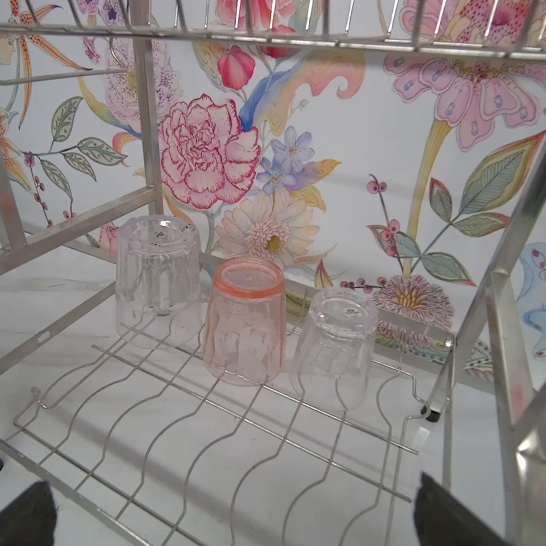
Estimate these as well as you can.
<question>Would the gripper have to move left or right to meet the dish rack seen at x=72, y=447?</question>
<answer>left</answer>
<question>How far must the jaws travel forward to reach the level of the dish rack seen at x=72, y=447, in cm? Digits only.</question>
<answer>16.1</answer>
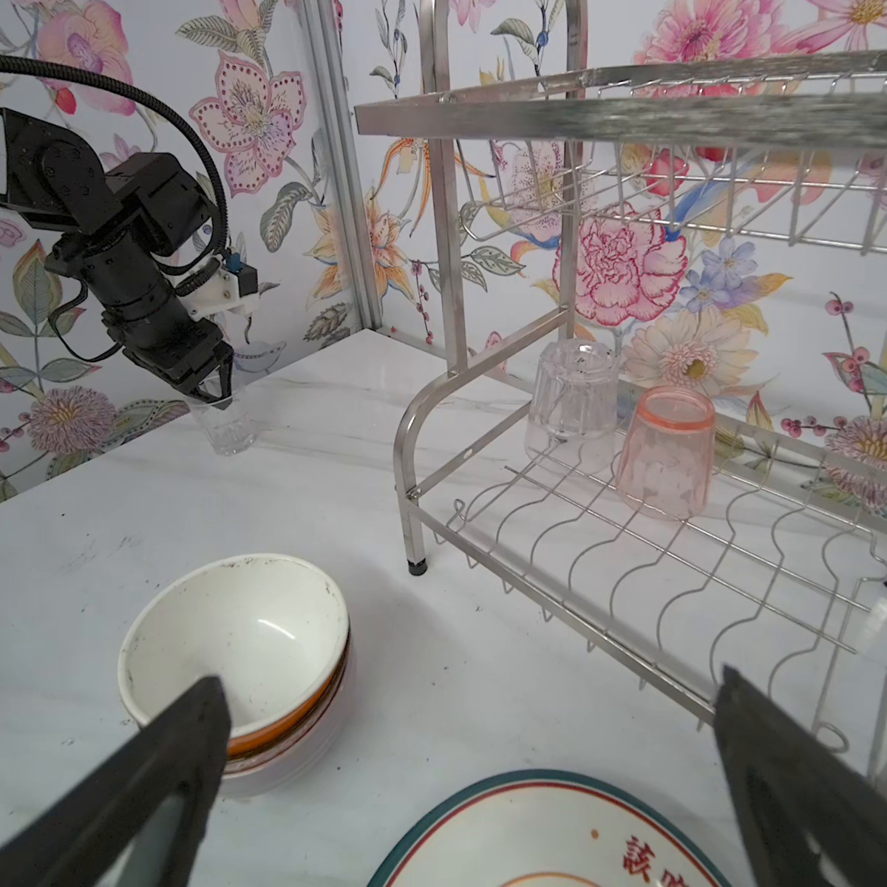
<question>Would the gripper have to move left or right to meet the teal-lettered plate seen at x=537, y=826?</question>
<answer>right</answer>
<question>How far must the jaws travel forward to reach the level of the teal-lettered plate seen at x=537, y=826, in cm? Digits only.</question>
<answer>8.3</answer>
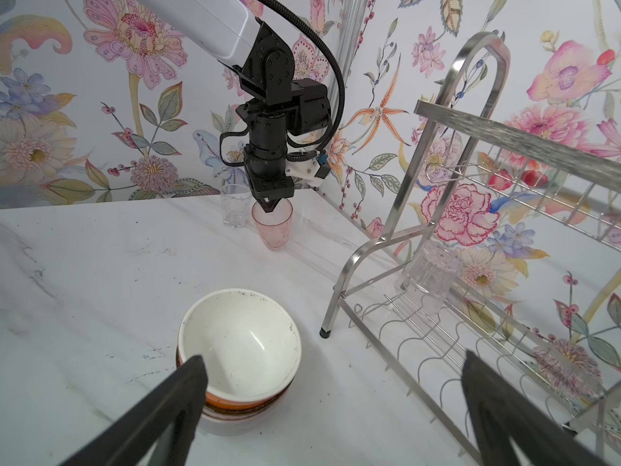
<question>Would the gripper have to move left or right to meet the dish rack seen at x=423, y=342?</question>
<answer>right</answer>
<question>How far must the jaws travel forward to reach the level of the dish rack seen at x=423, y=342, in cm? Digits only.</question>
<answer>25.0</answer>
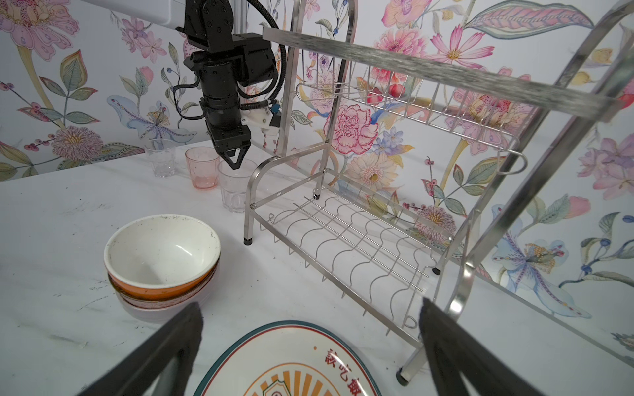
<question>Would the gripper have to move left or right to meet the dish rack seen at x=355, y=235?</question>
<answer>right</answer>
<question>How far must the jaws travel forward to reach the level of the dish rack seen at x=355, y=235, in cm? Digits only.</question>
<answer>33.9</answer>
